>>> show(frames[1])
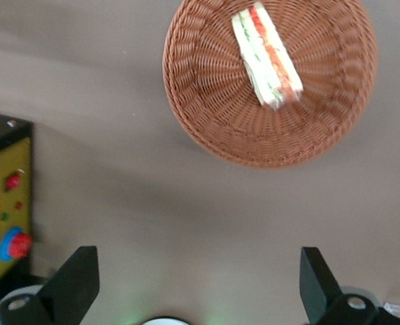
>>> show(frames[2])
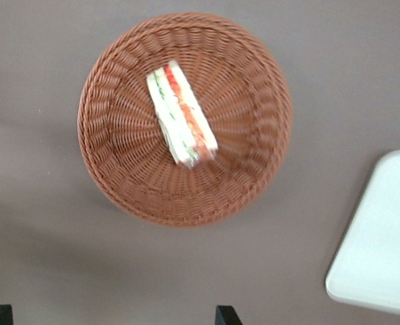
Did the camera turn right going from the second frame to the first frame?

No

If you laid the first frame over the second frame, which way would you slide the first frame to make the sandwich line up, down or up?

Down

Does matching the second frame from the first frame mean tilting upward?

Yes

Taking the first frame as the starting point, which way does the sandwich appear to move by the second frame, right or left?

Left

